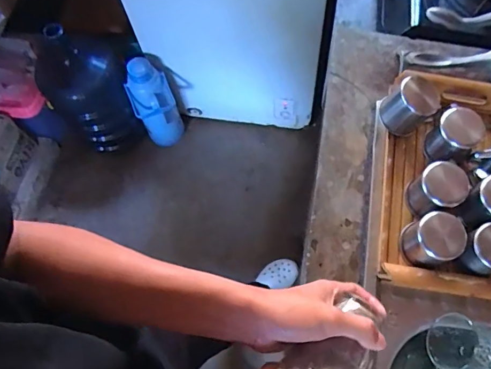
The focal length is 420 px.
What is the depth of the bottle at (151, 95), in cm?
146.5
